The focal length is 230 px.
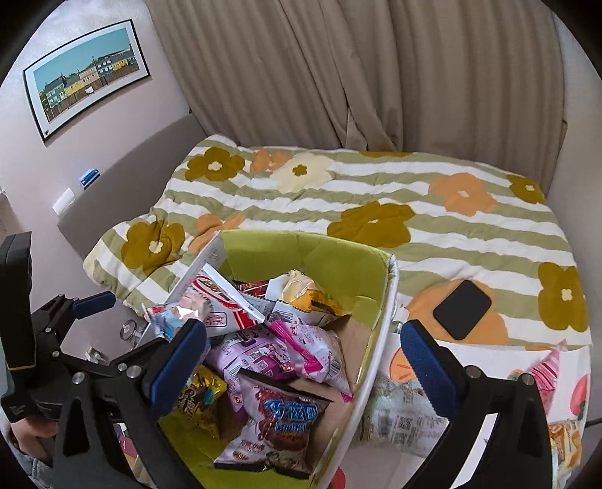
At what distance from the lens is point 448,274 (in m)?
0.52

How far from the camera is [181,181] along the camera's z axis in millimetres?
962

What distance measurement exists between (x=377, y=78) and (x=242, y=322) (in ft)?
3.68

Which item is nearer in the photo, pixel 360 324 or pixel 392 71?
pixel 360 324

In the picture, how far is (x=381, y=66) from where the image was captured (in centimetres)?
71.9

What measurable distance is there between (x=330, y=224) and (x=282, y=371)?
555 millimetres

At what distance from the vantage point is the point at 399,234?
64.1 cm

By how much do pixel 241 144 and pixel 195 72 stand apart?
60.8 cm

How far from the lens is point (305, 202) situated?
85.1 centimetres

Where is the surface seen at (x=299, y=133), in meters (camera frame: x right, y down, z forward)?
(-0.010, -0.727, 1.235)

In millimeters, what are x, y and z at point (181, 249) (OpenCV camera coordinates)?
(-443, -24, 774)

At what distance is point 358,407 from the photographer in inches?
5.27

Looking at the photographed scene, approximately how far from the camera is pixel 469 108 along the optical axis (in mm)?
701

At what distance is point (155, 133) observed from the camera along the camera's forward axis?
1.01m

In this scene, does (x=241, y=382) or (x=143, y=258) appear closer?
(x=241, y=382)

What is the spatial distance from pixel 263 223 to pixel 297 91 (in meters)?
0.81

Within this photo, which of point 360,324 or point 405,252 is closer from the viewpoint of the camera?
point 360,324

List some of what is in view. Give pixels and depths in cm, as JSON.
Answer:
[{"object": "striped flower quilt", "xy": [414, 211], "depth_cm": 68.8}, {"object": "pink packet", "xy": [316, 350], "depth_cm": 22.1}]
